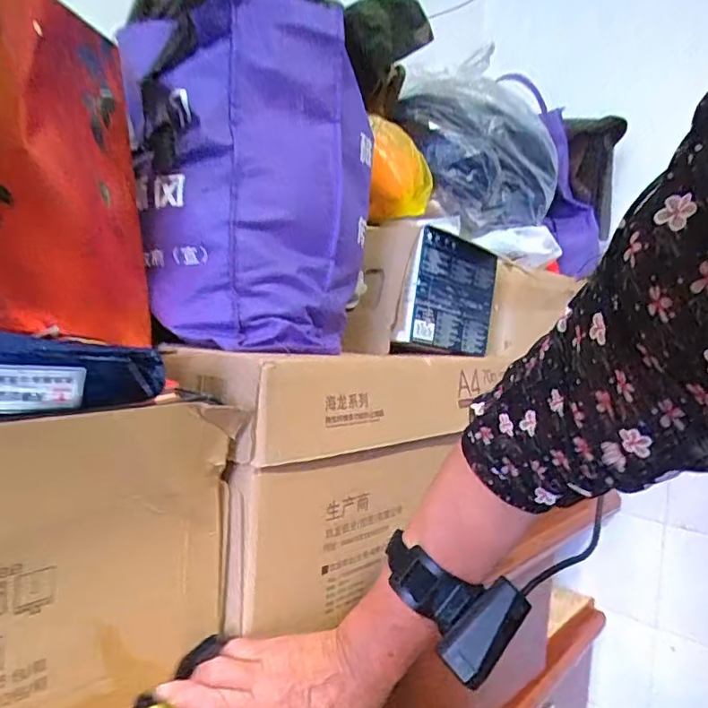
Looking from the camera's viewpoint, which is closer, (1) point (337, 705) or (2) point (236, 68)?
(1) point (337, 705)

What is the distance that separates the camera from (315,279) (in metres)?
0.538

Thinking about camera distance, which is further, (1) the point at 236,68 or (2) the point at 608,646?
(2) the point at 608,646

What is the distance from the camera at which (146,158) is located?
0.521 meters

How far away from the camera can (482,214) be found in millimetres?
797

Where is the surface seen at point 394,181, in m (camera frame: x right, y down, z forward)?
(0.053, -0.224, 0.729)

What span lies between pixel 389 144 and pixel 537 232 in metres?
0.273

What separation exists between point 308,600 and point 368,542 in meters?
0.082

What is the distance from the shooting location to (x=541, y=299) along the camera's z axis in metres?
0.815

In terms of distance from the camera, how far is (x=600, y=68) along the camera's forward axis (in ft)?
3.278

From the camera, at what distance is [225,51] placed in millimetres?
526

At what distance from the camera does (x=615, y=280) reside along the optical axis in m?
0.254

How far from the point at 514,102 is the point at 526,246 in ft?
0.692

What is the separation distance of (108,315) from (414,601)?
0.342 metres

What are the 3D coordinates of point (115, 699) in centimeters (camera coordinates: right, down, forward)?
(-16.7, 24.2, 39.3)

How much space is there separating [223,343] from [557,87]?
78.7 cm

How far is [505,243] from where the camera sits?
810 millimetres

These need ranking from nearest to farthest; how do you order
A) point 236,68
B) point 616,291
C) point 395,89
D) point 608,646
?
point 616,291
point 236,68
point 395,89
point 608,646

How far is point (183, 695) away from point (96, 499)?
0.165 metres

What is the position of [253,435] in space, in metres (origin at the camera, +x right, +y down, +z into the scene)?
(-0.078, 0.063, 0.435)

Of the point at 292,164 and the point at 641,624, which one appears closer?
the point at 292,164

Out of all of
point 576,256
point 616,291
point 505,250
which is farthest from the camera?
point 576,256

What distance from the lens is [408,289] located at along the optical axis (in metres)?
0.661
